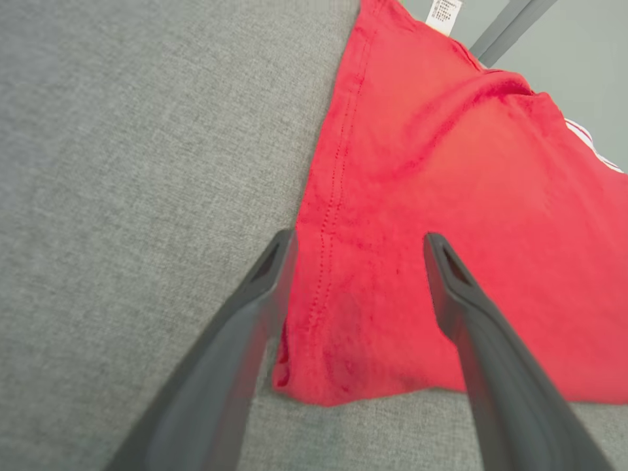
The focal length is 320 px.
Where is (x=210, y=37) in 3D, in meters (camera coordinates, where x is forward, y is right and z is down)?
(0.150, -0.047, -0.091)

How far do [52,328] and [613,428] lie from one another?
25.2 cm

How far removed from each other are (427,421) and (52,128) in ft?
0.54

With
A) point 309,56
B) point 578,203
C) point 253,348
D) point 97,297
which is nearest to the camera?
point 253,348

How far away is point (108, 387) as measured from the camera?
0.09 metres

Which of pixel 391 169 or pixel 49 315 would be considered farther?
pixel 391 169

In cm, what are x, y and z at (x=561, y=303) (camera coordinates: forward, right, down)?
(16.8, 14.1, 3.9)

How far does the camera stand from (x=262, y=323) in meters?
0.08

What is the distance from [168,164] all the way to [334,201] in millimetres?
63

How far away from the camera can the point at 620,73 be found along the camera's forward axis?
1.721 ft

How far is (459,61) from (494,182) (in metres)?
0.12

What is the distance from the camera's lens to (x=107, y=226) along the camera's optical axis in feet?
0.34

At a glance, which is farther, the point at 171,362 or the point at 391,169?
the point at 391,169

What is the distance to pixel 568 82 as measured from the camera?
0.57 metres

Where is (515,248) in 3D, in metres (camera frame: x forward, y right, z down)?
(0.170, 0.114, 0.008)

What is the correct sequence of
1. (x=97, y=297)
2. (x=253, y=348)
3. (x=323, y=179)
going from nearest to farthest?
(x=253, y=348) < (x=97, y=297) < (x=323, y=179)

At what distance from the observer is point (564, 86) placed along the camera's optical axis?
1.886ft

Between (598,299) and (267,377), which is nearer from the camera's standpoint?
(267,377)

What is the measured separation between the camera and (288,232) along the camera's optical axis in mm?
105

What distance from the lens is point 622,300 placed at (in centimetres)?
18.9

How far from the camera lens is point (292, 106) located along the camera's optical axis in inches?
5.95

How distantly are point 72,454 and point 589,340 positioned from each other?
9.07 inches
